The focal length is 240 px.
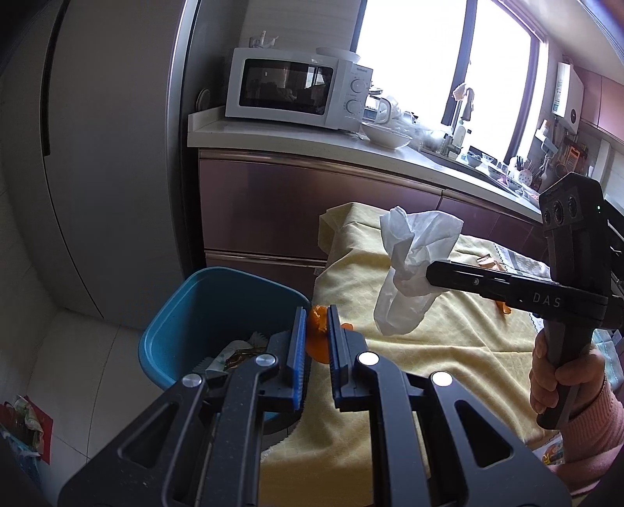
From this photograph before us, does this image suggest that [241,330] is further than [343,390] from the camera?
Yes

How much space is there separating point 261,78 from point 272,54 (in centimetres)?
9.2

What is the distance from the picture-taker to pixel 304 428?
16.4 cm

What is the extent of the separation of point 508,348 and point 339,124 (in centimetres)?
75.6

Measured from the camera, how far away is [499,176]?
3.451 feet

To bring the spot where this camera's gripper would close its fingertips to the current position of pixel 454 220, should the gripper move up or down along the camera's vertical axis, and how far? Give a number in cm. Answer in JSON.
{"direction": "up", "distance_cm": 6.1}

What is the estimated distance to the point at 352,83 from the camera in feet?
2.039

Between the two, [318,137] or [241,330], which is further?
[318,137]

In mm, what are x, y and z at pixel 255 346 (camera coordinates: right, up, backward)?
(-98, -155, -368)

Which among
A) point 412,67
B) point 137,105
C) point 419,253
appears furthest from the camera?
point 412,67

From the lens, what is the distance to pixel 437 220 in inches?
6.89

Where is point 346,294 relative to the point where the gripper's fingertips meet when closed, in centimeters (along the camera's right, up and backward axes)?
(3.8, -1.3, -14.3)

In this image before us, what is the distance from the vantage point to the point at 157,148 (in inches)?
16.25

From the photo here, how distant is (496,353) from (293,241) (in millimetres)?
606

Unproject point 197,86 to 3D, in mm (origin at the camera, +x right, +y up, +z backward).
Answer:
(-314, 444, -469)

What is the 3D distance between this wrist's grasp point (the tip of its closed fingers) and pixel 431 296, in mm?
102

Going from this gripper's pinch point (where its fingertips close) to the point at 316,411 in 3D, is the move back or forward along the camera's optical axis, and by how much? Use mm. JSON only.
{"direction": "forward", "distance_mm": 41}

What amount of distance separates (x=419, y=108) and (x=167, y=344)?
147.5 centimetres

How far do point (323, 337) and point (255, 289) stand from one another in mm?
240

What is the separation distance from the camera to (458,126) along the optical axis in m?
0.990

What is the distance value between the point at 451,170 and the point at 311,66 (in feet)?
1.920

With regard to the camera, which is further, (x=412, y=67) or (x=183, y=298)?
(x=412, y=67)

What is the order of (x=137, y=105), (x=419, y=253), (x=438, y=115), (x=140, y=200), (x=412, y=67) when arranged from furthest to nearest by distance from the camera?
(x=438, y=115) > (x=412, y=67) > (x=140, y=200) > (x=137, y=105) > (x=419, y=253)

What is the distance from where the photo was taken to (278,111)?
65.3cm

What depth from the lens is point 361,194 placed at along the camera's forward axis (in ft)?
2.125

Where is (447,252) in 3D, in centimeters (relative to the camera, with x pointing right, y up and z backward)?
(10.5, 0.0, -16.8)

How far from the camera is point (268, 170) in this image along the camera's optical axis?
57.8 cm
